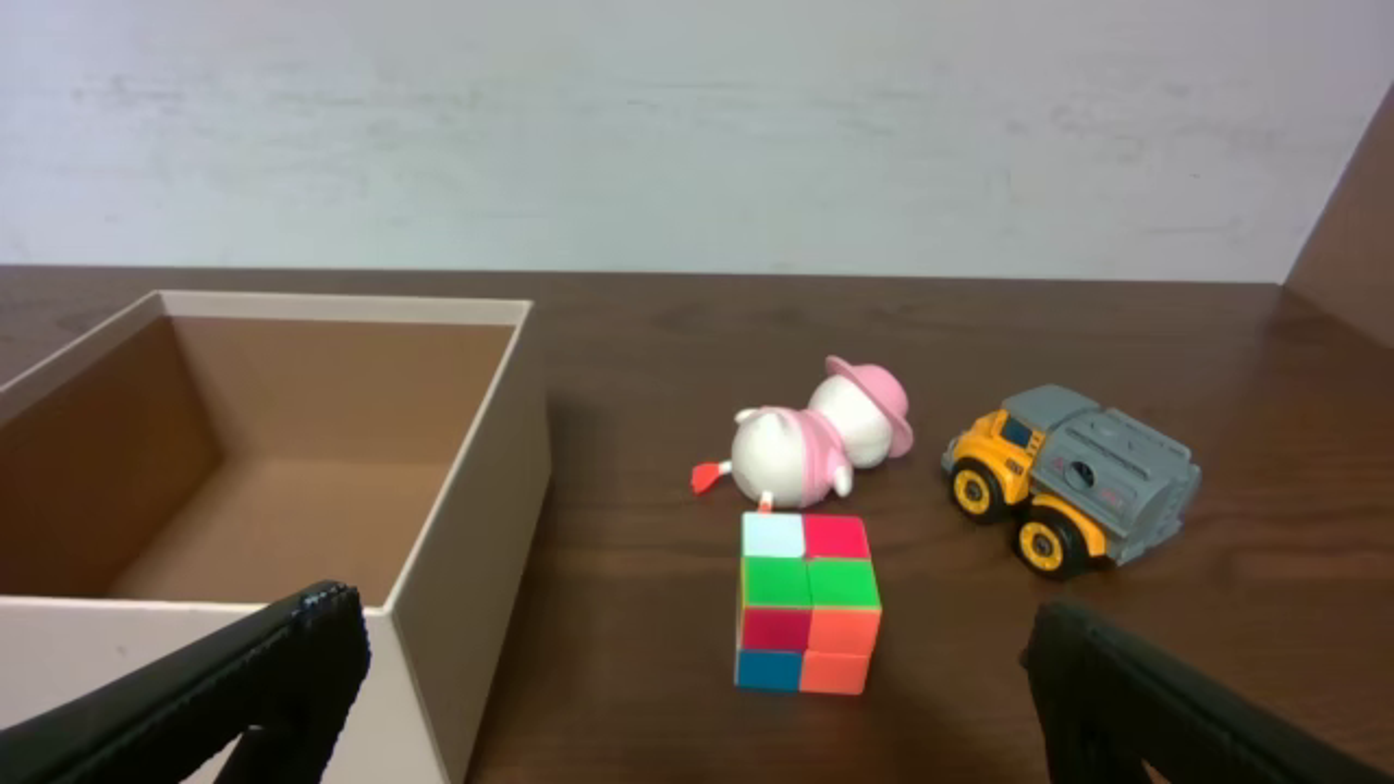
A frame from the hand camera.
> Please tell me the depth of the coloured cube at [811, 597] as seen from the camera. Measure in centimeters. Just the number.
25.5
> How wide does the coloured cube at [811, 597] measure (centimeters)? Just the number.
4.9
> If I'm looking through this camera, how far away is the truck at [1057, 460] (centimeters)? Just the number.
31.7
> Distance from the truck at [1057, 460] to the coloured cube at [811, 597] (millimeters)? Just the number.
143
